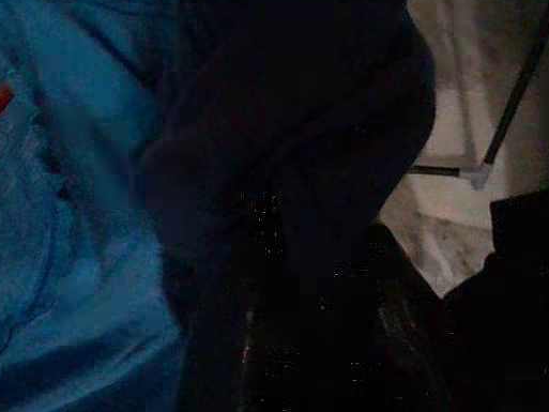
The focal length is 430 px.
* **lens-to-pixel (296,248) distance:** 70 millimeters
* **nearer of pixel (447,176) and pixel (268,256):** pixel (268,256)
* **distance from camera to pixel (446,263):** 792 millimeters
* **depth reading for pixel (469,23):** 930 millimeters
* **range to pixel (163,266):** 99 millimeters
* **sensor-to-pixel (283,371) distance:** 62 millimeters
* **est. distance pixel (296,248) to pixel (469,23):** 1039 millimeters
